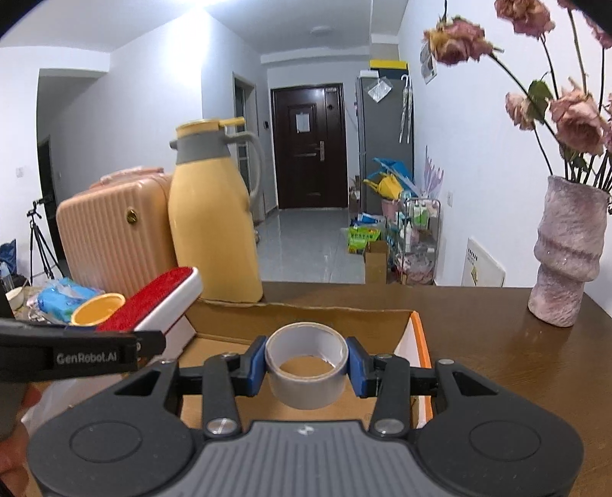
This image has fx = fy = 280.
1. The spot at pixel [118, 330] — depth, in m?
0.170
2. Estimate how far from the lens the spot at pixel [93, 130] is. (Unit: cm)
242.2
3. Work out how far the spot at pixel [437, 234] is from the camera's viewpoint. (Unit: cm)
184.2
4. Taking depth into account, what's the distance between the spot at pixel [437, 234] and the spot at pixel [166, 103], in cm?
276.8
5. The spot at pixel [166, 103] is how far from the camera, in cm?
222.7
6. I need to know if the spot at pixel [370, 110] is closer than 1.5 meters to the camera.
No
